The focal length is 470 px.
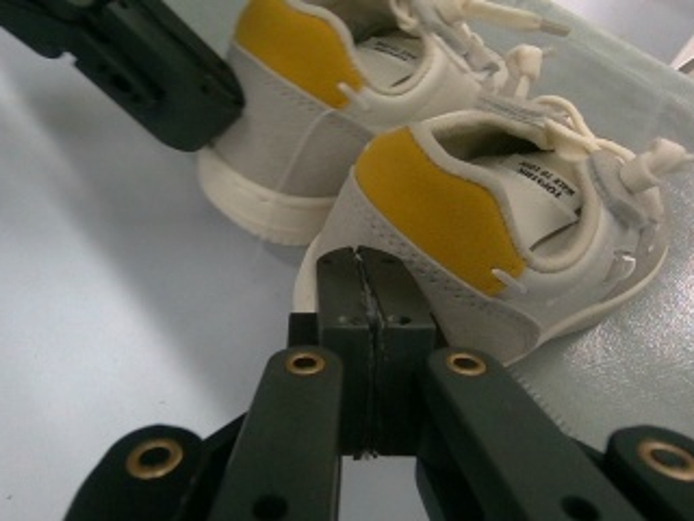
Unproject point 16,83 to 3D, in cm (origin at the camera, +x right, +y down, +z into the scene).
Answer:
(-15.1, -8.1, 20.4)

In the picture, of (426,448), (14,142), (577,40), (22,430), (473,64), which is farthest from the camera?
(577,40)

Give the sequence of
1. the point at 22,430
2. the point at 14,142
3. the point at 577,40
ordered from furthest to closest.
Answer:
1. the point at 577,40
2. the point at 14,142
3. the point at 22,430

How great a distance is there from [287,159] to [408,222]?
5.8 cm

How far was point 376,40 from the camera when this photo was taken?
158 mm

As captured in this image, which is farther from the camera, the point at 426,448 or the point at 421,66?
the point at 421,66

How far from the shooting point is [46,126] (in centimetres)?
19.2

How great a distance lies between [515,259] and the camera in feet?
0.289

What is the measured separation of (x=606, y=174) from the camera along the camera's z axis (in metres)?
0.101

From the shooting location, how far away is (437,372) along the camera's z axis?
0.069m

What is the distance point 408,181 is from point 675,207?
0.644 ft

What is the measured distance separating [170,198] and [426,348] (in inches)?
5.43

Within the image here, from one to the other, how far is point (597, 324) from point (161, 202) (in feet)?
0.560

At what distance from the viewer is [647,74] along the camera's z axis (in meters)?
0.301

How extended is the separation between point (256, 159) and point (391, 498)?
4.12 inches

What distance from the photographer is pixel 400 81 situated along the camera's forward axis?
14.1 cm

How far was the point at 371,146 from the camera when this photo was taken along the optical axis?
0.323ft

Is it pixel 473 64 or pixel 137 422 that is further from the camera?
pixel 473 64

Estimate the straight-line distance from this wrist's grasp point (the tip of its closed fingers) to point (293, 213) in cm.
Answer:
4.6

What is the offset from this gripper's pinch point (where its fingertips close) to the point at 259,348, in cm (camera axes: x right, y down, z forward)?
(-3.0, 2.2, 3.9)

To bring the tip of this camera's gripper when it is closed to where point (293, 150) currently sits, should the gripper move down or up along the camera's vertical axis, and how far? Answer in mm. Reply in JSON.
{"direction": "up", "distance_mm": 38}

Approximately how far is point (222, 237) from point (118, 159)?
59 mm

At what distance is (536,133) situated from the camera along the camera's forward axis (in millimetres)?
102

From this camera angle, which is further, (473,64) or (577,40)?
(577,40)

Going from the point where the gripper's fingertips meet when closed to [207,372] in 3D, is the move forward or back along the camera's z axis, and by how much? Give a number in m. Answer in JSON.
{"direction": "forward", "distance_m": 0.031}

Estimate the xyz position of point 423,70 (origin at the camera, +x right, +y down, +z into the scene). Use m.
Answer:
(0.022, -0.055, 0.139)

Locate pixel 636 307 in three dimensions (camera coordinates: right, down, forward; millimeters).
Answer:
(111, 18, 188)
